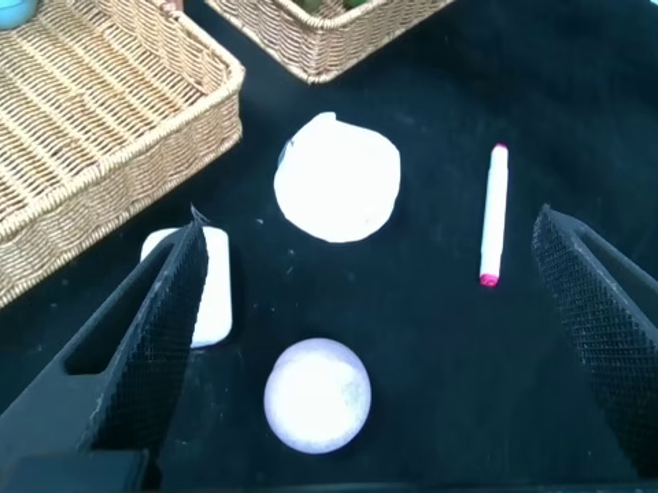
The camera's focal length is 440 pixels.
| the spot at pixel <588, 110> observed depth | 49.5cm |
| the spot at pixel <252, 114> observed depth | 41.3cm |
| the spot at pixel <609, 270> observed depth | 9.8cm |
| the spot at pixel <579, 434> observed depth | 31.7cm |
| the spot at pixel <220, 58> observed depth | 35.0cm |
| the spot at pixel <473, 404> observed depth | 31.6cm |
